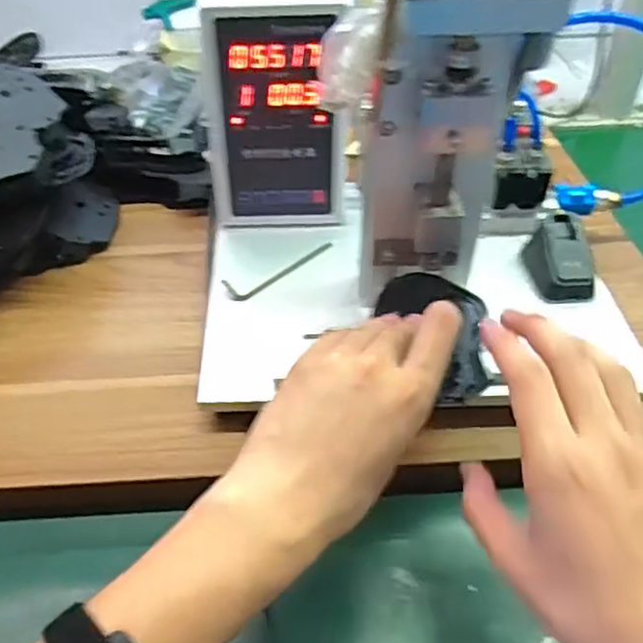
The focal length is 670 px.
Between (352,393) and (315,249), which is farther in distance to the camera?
(315,249)

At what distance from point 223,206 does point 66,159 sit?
0.137 m

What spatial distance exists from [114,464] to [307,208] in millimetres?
271

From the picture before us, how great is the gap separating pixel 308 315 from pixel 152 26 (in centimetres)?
66.2

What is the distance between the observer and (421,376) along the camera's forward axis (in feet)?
1.073

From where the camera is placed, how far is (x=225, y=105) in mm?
523

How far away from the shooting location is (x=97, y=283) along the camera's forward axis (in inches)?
22.45

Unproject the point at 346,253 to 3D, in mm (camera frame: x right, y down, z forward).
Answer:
(20, -54, 552)

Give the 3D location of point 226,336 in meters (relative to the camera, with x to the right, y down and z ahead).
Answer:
(-0.069, 0.011, 0.483)

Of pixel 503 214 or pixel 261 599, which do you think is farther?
pixel 503 214

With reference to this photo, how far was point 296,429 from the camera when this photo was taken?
0.318m

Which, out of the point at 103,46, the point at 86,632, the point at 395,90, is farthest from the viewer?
the point at 103,46

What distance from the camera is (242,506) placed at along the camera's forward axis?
0.299m

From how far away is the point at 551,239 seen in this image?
52.0 cm

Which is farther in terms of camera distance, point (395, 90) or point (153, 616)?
point (395, 90)

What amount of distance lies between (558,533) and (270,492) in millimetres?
124

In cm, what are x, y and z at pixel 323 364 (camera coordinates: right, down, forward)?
(0.1, 2.2, 33.1)

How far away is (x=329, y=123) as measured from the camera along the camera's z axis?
537mm

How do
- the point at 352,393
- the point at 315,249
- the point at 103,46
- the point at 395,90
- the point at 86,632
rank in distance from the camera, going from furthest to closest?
the point at 103,46 → the point at 315,249 → the point at 395,90 → the point at 352,393 → the point at 86,632

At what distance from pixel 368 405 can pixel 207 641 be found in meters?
0.127

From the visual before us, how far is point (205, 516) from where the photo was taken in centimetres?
29.8

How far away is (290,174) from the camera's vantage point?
56.4 centimetres
